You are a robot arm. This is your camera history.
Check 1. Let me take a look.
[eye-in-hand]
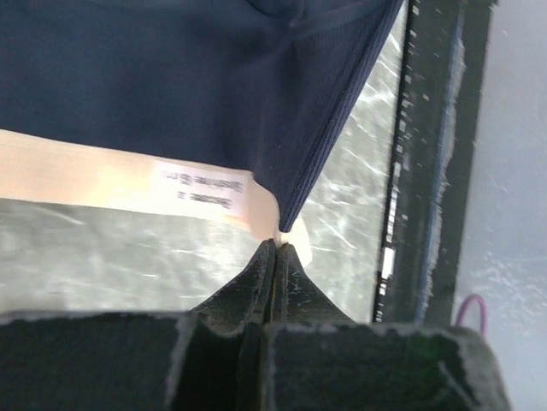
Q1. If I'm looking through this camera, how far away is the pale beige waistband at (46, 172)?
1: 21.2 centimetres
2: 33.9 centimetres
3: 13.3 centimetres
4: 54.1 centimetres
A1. 1

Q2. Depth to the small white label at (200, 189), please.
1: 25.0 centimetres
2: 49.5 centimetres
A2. 1

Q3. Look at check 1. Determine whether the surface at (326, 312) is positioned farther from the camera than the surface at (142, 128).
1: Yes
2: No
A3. 2

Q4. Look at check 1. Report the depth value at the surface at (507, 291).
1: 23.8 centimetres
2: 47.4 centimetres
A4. 2

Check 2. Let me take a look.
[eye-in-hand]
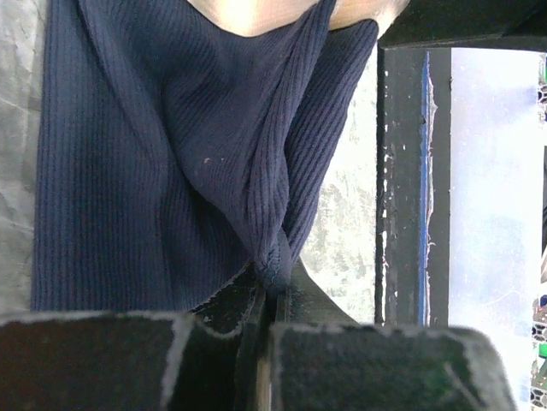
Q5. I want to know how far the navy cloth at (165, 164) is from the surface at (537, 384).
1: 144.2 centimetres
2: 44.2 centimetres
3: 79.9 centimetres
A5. 3

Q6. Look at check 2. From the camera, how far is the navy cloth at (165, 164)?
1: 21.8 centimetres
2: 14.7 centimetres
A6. 2

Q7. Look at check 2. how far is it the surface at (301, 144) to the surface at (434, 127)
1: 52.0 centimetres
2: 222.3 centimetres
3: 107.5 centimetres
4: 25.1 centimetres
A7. 4

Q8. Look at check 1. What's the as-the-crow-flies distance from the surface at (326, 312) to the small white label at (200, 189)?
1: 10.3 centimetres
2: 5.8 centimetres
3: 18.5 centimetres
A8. 3

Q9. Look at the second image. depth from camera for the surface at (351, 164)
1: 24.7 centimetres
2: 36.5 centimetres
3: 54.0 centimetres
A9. 1

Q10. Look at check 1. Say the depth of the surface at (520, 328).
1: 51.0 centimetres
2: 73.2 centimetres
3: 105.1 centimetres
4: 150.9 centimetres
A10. 1

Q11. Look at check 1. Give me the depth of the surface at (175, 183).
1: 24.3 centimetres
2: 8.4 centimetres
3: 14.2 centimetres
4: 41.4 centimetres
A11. 1

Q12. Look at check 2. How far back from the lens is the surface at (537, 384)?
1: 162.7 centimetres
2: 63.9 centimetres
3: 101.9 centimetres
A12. 2

